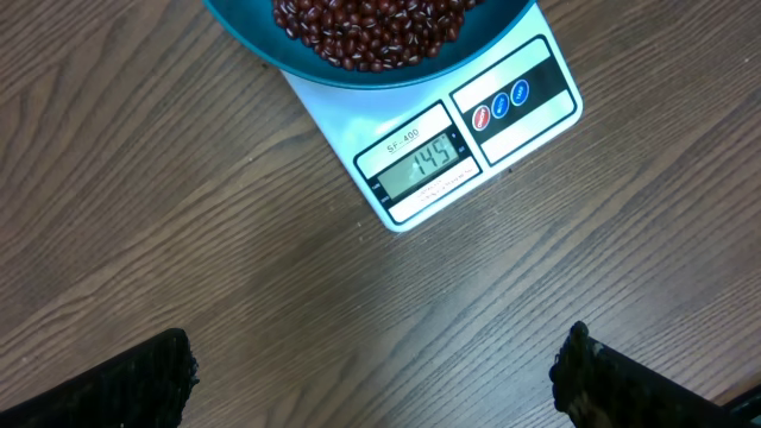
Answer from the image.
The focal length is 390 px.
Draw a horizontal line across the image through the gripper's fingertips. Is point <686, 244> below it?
no
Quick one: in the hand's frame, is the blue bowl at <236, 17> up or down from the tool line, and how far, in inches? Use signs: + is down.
-3.0
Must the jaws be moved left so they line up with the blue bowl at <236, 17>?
yes
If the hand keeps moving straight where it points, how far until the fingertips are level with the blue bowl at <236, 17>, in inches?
4.9
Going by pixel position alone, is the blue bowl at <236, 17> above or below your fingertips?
above
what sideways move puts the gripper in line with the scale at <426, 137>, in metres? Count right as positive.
0.029
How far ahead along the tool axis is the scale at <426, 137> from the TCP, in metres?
0.175
